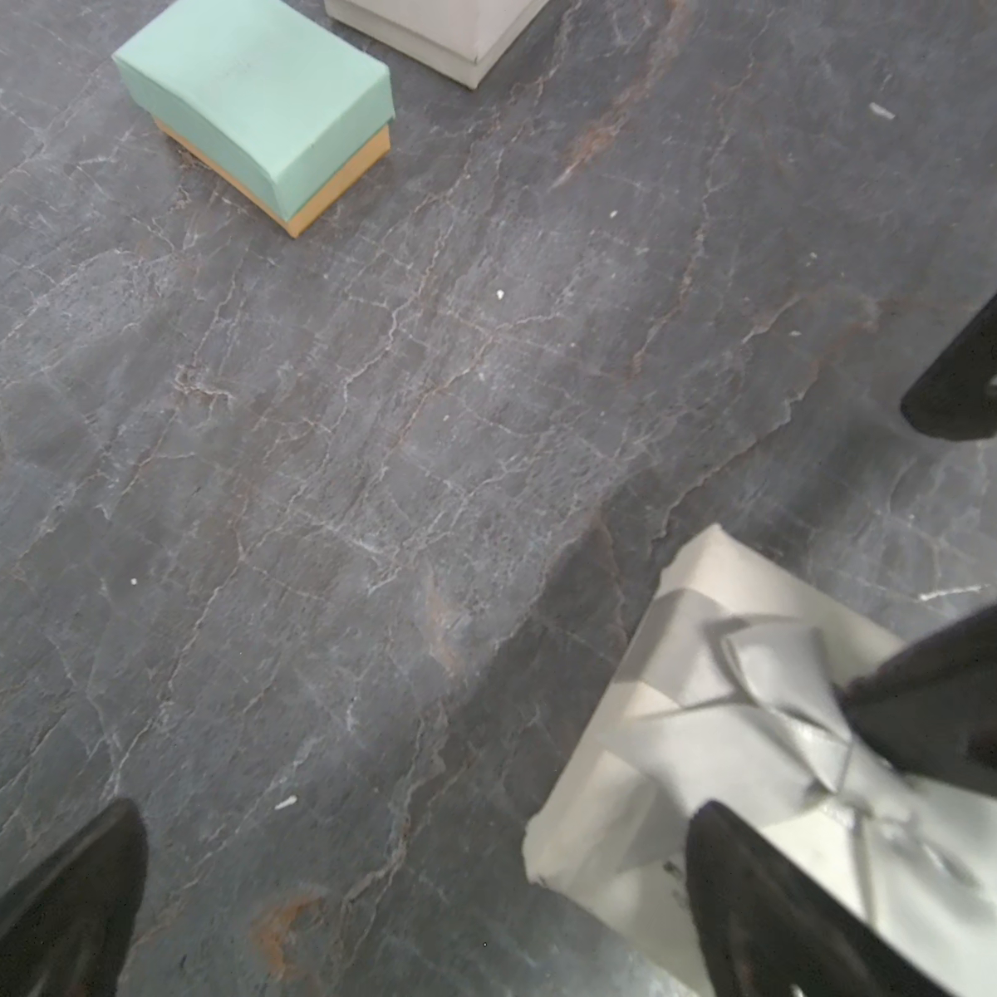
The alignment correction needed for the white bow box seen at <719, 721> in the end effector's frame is 0.054m to the right and 0.010m up.
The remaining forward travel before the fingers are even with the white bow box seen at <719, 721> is 0.011m.
